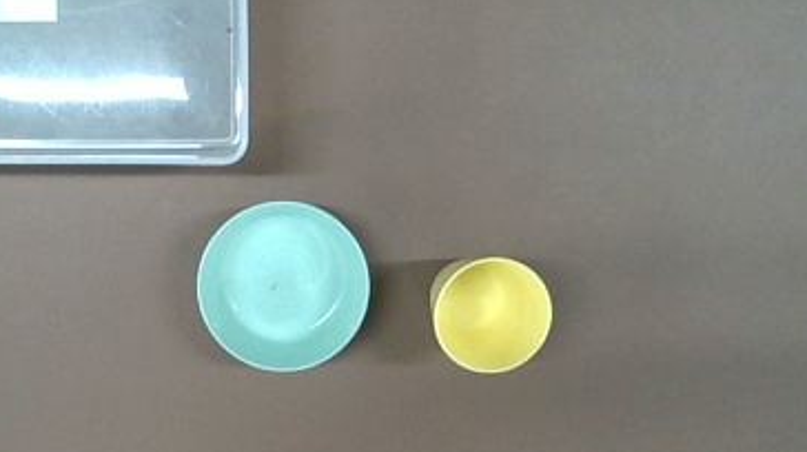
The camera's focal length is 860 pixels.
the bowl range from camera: 644 mm
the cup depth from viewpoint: 599 mm
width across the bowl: 125 mm
